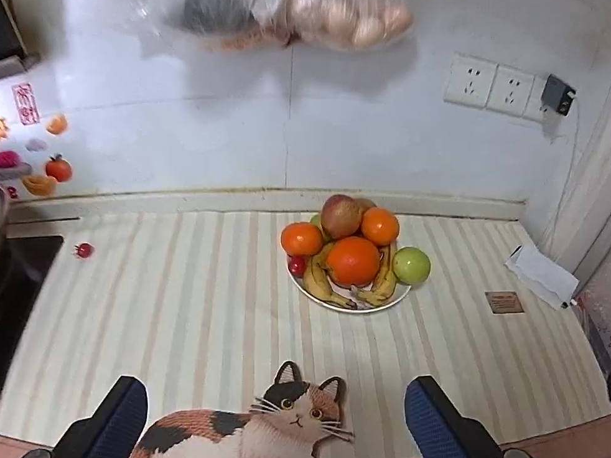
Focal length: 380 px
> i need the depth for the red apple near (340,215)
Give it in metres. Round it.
That's 0.54 metres.
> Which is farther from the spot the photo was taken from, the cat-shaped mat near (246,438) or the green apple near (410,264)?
Farther: the green apple
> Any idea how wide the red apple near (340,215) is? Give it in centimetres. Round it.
Close to 6 centimetres.
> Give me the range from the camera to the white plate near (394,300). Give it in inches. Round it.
Roughly 21 inches.
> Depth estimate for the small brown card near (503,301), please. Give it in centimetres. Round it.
I'd say 58 centimetres.
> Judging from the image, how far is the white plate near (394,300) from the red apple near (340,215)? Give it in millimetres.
That's roughly 148 millimetres.
